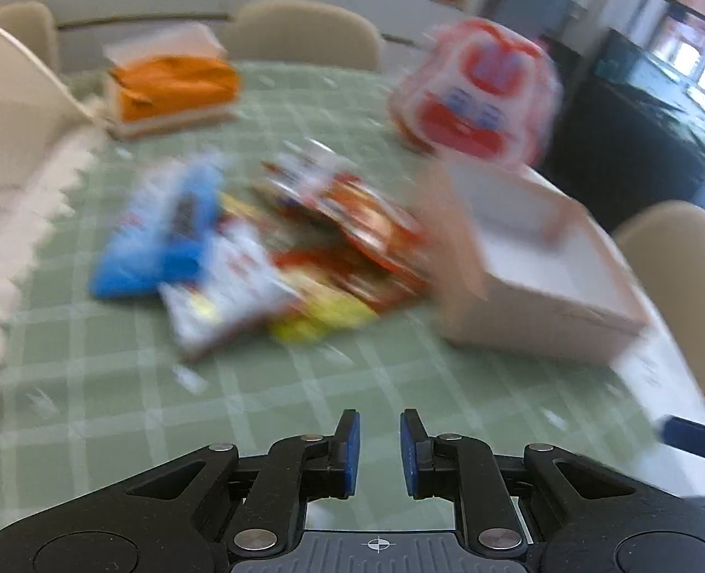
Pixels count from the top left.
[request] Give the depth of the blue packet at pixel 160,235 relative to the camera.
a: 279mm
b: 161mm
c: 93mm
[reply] a
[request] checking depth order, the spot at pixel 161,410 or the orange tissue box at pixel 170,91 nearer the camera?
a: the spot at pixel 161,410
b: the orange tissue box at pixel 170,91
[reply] a
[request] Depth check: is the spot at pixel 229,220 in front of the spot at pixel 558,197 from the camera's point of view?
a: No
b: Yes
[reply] b
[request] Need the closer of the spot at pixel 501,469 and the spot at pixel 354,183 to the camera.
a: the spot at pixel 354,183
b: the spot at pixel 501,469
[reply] b
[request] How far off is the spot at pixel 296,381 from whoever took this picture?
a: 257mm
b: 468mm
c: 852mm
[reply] a
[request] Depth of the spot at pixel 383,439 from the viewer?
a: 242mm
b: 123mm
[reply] a
